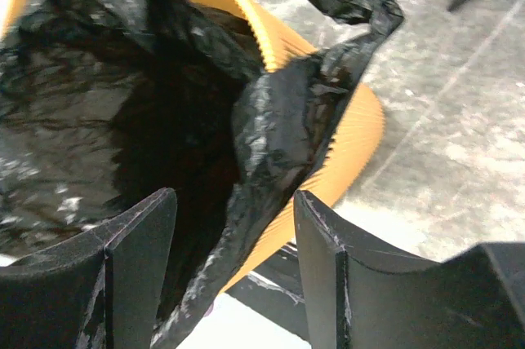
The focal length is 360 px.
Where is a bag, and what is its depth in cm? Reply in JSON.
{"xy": [139, 106], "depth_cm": 23.1}
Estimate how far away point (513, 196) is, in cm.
34.3
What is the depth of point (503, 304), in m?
0.032
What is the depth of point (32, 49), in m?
0.173
